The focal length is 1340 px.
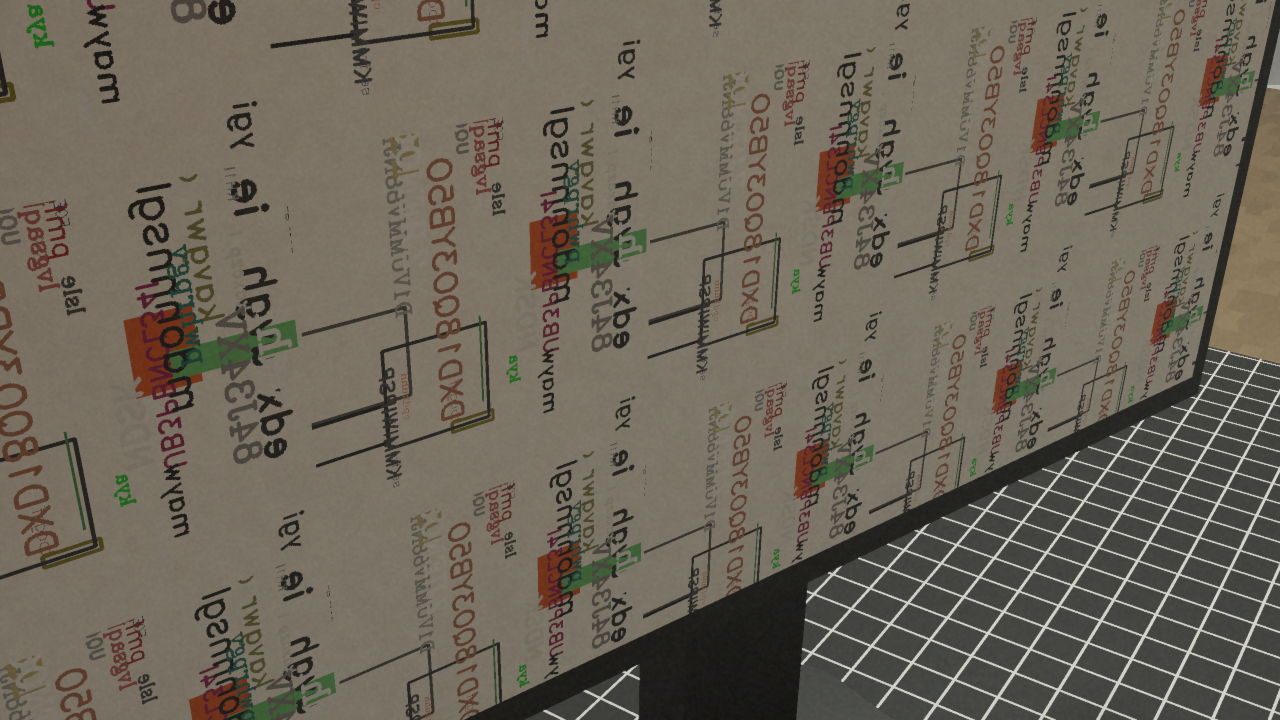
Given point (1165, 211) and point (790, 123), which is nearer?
point (790, 123)

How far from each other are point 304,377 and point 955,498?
0.274 metres

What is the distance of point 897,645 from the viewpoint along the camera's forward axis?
0.641m

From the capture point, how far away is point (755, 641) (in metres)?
0.464

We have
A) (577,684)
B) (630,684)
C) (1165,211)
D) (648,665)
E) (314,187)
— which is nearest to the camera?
(314,187)

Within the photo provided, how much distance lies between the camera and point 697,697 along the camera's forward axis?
45.5 centimetres

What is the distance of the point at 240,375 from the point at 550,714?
343 millimetres

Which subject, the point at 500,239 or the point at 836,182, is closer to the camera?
the point at 500,239

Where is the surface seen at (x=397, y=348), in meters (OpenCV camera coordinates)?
(-0.057, -0.003, 0.315)

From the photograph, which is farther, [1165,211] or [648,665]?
[1165,211]

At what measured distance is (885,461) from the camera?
45.5 cm

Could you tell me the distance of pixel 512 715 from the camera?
0.387 meters

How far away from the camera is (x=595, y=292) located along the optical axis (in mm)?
347

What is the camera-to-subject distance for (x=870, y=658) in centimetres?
63.2

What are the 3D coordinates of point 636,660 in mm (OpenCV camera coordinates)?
(-1, 93, 412)

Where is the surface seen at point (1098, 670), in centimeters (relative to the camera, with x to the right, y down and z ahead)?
(21.5, 14.6, 62.7)

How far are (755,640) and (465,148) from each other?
229 millimetres

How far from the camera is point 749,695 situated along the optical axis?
0.473 meters

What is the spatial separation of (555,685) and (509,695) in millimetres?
17

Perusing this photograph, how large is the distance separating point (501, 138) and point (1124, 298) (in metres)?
0.299

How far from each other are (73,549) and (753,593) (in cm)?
22.3

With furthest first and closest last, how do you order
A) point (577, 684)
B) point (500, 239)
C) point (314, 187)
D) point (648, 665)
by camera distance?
point (648, 665) → point (577, 684) → point (500, 239) → point (314, 187)

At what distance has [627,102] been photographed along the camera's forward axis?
33.0 centimetres
